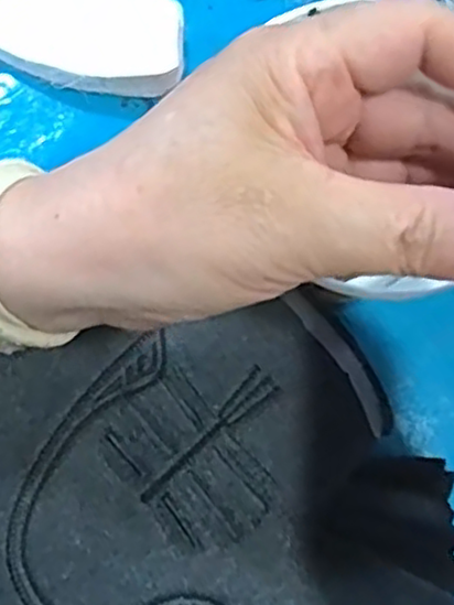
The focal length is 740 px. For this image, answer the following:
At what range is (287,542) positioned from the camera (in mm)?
269

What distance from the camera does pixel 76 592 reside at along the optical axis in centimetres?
26.2

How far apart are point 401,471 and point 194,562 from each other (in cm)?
10.2

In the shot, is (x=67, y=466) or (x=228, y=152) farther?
(x=67, y=466)

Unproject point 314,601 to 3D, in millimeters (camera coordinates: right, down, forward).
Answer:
(28, 96, 265)

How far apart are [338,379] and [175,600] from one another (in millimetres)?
94

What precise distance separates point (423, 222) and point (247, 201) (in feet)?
0.13

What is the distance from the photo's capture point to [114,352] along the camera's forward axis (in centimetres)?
27.4

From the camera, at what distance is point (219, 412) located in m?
0.28

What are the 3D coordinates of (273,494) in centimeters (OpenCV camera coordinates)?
(1.5, 6.5, 27.3)

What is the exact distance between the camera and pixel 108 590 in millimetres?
263

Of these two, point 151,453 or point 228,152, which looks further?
point 151,453

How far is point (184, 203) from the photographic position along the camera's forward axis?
6.62 inches

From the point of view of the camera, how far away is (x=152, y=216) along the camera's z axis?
6.71 inches

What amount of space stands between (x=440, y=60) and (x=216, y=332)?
137mm

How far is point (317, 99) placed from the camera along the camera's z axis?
0.18 meters

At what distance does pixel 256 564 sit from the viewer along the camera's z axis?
268mm

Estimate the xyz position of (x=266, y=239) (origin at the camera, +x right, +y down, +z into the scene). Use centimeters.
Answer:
(0.9, -1.5, 16.8)
